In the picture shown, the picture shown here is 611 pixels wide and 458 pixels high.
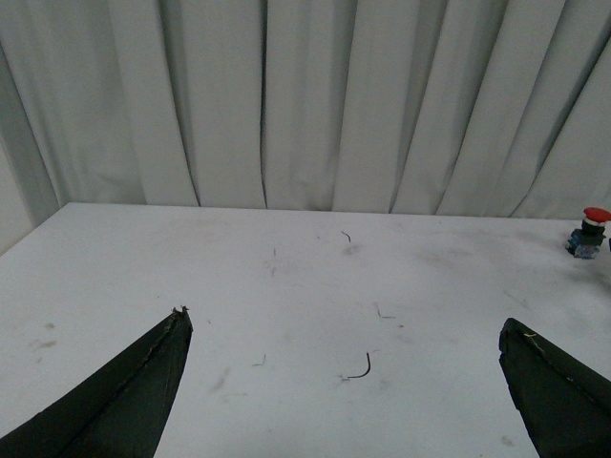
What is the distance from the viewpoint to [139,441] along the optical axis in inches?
3.05

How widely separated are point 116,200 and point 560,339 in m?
0.723

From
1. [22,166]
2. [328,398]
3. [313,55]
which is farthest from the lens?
[22,166]

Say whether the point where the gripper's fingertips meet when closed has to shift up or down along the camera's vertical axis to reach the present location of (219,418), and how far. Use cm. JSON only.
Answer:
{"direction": "down", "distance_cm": 14.6}

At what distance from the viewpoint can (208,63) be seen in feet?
1.752

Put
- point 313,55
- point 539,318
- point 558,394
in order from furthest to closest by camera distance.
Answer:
point 313,55
point 539,318
point 558,394

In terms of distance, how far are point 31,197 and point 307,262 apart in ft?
1.531

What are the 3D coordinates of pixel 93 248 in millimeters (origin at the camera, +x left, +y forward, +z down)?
(325, 577, 22)

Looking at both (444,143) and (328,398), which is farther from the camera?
(444,143)

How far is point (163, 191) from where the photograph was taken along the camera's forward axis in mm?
672

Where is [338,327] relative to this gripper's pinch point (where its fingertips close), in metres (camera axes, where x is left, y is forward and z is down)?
(-0.030, 0.348, 0.089)

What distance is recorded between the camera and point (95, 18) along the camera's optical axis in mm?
514

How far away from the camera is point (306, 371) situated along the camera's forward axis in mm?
393

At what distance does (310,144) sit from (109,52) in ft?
1.051

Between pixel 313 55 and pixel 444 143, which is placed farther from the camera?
pixel 444 143

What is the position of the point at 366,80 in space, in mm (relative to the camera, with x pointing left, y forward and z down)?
(-86, 537, -218)

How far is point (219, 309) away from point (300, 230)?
219 millimetres

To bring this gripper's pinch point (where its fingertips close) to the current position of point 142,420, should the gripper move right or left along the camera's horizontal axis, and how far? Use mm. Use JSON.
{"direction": "left", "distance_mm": 42}

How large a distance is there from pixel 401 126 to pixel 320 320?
1.064ft

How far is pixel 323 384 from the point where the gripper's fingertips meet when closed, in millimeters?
307

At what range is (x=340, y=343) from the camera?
1.406ft

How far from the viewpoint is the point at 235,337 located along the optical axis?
430mm

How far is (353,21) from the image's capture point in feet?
1.668

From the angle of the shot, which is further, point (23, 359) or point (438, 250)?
point (438, 250)

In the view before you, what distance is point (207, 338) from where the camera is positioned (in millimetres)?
428

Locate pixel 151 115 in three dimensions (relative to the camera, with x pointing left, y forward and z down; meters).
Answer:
(0.234, 0.574, -0.180)

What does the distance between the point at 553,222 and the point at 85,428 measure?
805 mm
